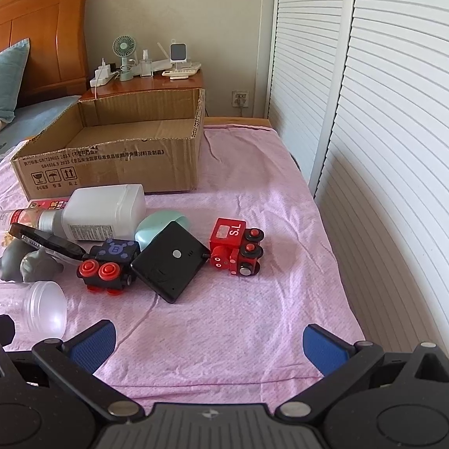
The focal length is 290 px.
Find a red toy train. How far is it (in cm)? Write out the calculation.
Location: (236, 249)
Edge pixels: (209, 244), (263, 250)
Span in pixels = sqrt((263 - 209)^2 + (250 - 244)^2) = 54 px
Real span ≈ 5.0 cm
Distance = focal length * real span / span in pixels = 290 * 5.0 / 54 = 26.9 cm
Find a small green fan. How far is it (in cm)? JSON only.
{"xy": [123, 44], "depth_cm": 92.6}
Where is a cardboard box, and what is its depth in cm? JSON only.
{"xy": [123, 148], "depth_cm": 30.7}
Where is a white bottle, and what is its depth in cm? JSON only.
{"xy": [97, 213], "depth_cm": 28.1}
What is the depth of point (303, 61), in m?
0.786
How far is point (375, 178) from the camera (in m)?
0.471
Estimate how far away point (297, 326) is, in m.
0.230
